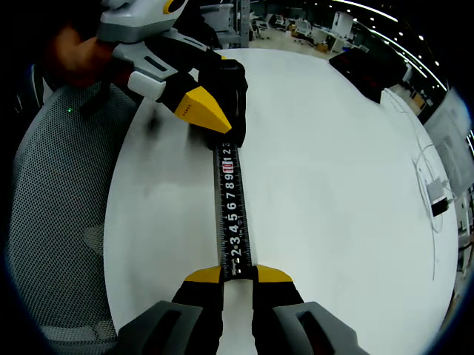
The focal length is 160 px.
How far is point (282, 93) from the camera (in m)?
0.204
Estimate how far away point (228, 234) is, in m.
0.117
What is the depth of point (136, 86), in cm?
9.4
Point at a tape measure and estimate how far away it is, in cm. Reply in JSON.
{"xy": [235, 257], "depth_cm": 10.9}
